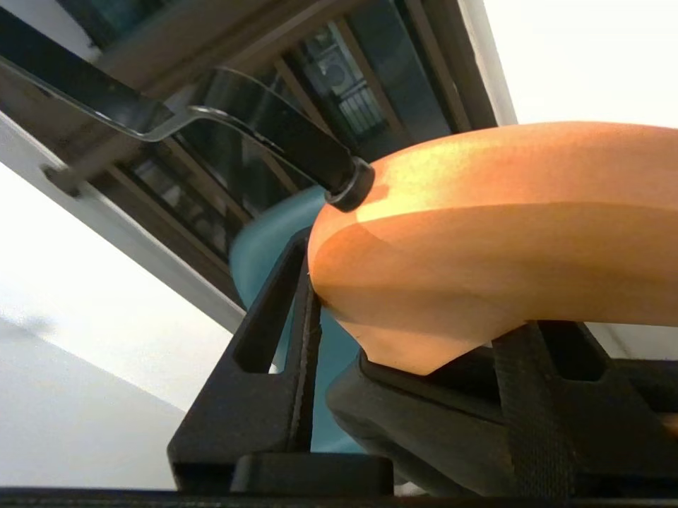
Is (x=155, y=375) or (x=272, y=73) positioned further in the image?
(x=155, y=375)

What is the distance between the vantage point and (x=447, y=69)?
864mm

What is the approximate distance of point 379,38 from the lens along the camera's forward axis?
33.00 inches

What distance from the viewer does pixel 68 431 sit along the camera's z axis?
3.354ft

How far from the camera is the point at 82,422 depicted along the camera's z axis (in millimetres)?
1065

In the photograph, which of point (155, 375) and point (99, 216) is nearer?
point (99, 216)

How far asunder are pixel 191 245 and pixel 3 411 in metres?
0.486

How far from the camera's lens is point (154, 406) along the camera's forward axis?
127.4cm

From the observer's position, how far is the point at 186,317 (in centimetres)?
111.8

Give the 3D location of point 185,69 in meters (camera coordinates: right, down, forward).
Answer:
(-0.270, -0.326, 0.828)

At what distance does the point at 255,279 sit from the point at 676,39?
0.903 meters

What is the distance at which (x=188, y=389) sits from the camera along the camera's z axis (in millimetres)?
1315

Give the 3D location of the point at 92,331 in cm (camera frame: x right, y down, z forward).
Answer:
(-57.7, 18.2, 110.7)

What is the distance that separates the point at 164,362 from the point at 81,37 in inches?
30.39

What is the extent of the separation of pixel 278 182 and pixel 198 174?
164 mm

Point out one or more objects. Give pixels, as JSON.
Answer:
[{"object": "wooden hanger", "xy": [546, 225]}]

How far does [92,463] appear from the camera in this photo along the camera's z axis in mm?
1032
